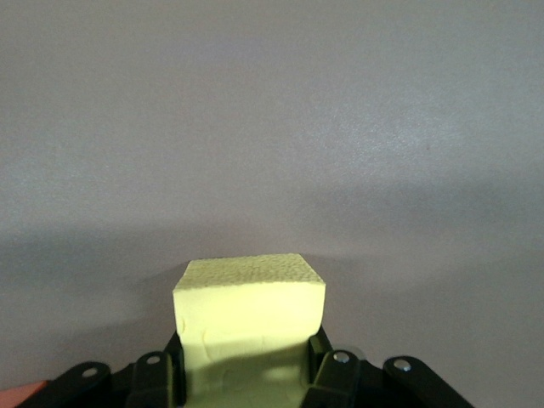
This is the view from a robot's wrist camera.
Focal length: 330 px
Ranking the yellow foam cube seen at (249, 316) and the spot at (116, 296) by depth, the farther comes out as the spot at (116, 296).
Along the camera's viewing axis, the spot at (246, 306) is 0.124 m out.
Of the spot at (450, 230) and the spot at (201, 292), the camera is farther from the spot at (450, 230).
The straight-line distance between the spot at (246, 306) and the spot at (365, 343) is 0.100 m.
